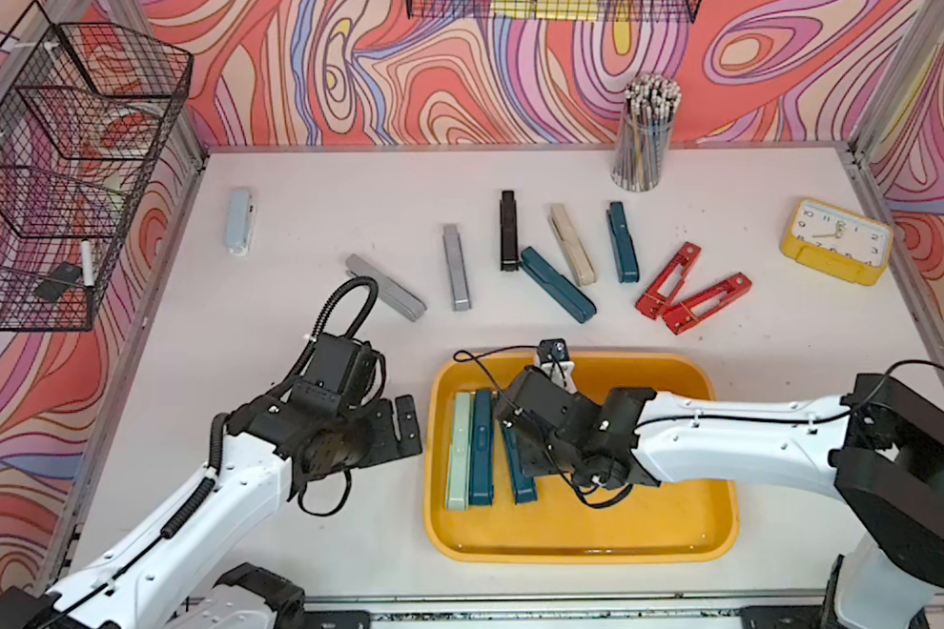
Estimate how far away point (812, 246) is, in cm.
106.2
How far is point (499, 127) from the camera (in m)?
1.244
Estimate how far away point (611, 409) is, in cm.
64.7
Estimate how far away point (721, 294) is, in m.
1.030
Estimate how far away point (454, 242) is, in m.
1.072
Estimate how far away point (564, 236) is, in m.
1.079
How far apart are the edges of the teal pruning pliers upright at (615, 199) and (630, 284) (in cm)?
14.9
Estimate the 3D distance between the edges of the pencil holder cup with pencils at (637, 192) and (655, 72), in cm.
20.1
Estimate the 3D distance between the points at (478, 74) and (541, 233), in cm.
28.5
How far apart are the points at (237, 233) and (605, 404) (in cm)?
67.3
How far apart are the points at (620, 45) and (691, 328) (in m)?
0.461
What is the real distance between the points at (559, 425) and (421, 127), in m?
0.707
